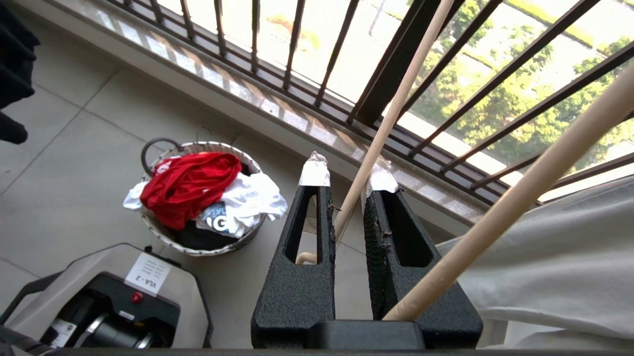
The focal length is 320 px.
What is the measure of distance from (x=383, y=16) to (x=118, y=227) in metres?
1.179

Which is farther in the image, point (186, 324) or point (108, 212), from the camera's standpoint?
point (108, 212)

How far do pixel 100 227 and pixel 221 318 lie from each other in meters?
0.572

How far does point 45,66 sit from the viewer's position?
136.7cm

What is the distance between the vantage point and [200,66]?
3.897 ft

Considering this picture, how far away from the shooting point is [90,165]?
1.277 meters

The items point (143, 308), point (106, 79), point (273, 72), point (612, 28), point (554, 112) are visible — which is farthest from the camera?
point (106, 79)

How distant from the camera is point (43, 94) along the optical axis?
1.330m

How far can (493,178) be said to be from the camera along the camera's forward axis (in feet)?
3.639

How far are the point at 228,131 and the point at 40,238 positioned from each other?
797 millimetres

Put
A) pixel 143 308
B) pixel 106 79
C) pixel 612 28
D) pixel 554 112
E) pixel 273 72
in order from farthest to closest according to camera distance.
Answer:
pixel 106 79 → pixel 273 72 → pixel 143 308 → pixel 554 112 → pixel 612 28

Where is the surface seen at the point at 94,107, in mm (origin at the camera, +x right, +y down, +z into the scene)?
(-942, -295, 1353)

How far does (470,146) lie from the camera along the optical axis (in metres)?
1.050

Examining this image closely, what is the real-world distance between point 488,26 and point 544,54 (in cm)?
13.0

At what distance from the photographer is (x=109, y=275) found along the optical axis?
3.099ft

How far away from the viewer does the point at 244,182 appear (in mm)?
996

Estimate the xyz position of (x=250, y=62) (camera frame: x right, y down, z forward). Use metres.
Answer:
(-0.244, -0.413, 1.161)

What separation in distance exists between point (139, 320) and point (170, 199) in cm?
38.0

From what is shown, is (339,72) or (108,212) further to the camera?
(108,212)

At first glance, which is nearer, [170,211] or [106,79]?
[170,211]

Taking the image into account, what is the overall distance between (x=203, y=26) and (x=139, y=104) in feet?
1.602

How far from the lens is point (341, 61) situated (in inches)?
38.57

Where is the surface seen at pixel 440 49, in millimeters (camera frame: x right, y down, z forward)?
(301, -316, 792)
